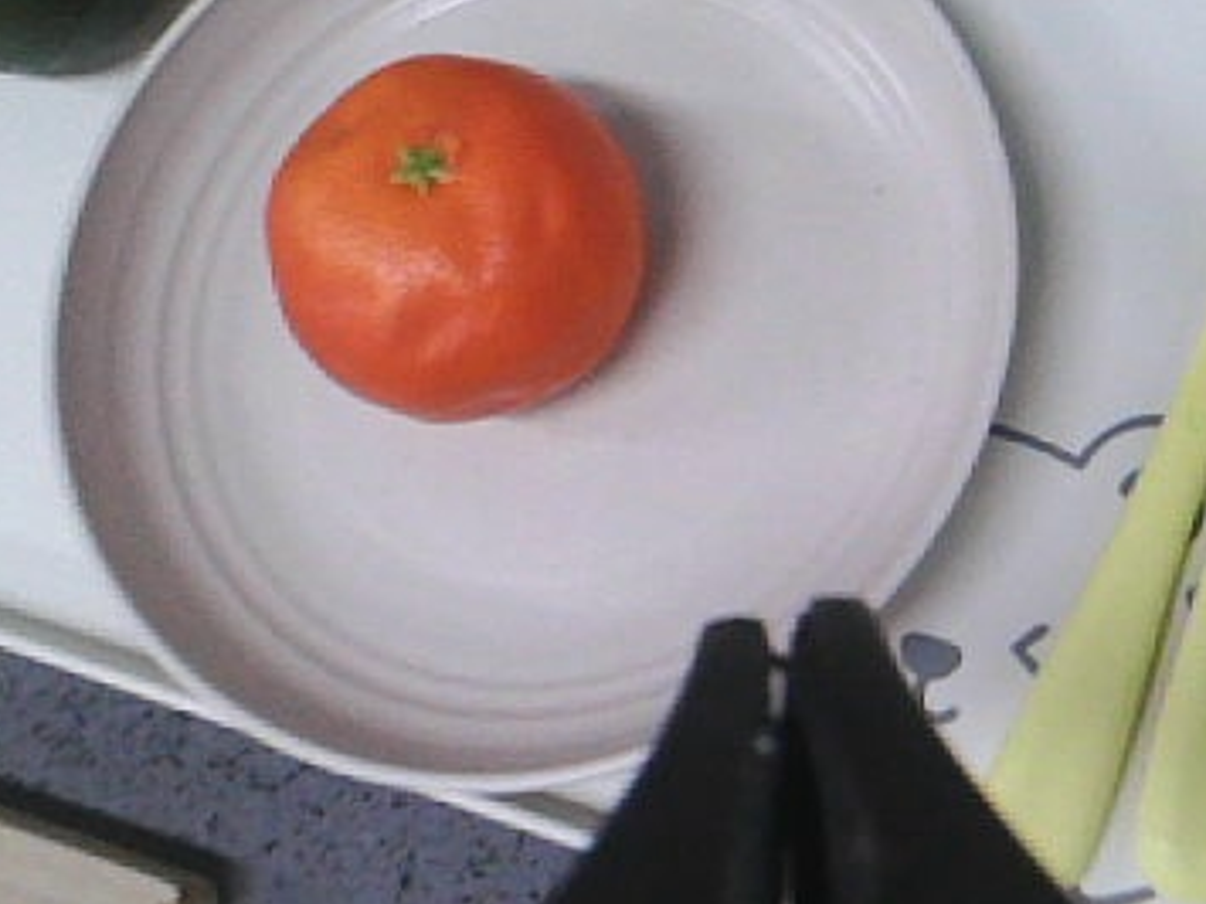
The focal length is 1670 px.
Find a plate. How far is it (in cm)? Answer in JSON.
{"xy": [429, 606], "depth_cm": 34.0}
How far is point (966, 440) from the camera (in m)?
0.319
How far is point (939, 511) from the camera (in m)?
0.313
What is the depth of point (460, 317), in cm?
30.1
